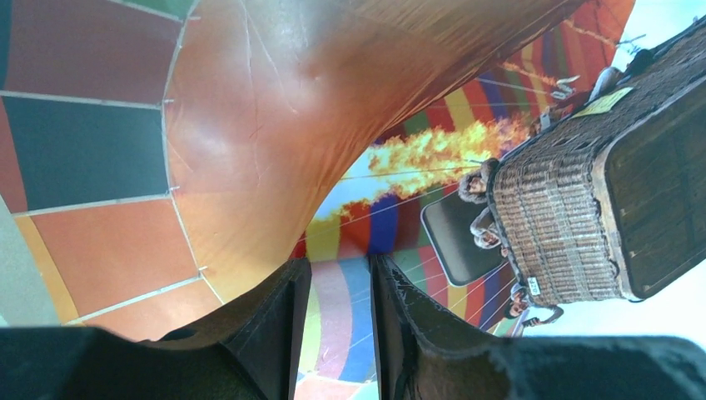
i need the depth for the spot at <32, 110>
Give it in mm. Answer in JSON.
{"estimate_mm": 124}
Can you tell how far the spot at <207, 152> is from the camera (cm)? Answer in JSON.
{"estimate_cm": 13.0}
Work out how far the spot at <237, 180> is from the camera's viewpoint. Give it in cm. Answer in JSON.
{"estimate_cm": 13.4}
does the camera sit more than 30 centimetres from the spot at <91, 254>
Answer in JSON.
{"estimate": false}
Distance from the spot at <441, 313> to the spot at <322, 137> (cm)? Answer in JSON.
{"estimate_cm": 7.4}
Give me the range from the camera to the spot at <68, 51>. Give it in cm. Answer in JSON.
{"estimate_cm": 11.9}
